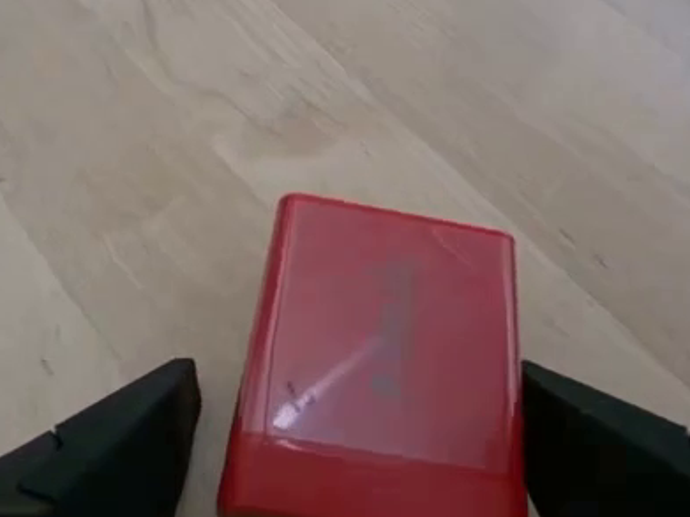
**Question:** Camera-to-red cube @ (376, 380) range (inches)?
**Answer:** 3.3 in.

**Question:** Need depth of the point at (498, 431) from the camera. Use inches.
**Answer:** 3.3 in.

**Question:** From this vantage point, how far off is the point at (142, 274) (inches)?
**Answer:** 4.3 in.

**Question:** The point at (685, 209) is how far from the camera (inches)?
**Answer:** 5.6 in.

